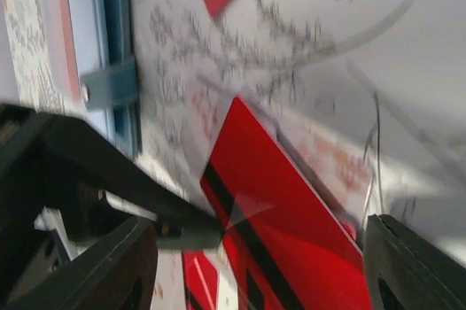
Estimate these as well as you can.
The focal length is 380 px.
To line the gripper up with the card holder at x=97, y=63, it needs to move 3.7 in to the left.
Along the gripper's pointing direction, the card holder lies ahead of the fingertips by 5.0 in.
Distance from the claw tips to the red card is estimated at 1.2 in.
